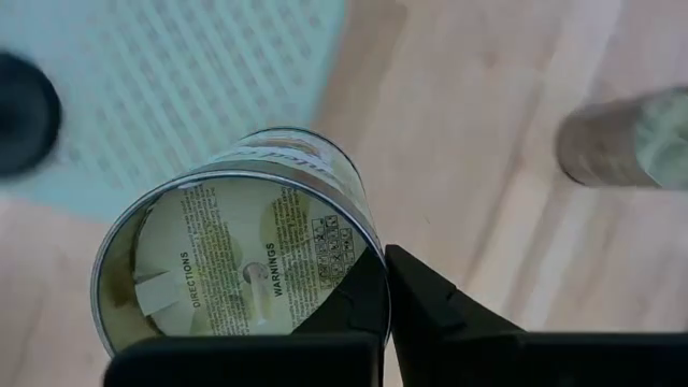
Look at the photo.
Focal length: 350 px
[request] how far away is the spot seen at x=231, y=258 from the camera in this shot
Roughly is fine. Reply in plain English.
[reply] That's 11 cm.
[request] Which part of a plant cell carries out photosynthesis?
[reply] The chloroplast
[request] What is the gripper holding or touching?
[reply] A round metal can
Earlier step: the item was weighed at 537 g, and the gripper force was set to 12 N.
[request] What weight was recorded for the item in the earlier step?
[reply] The recorded weight was 537 g.
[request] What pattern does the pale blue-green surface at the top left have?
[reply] Rows of small marks or holes
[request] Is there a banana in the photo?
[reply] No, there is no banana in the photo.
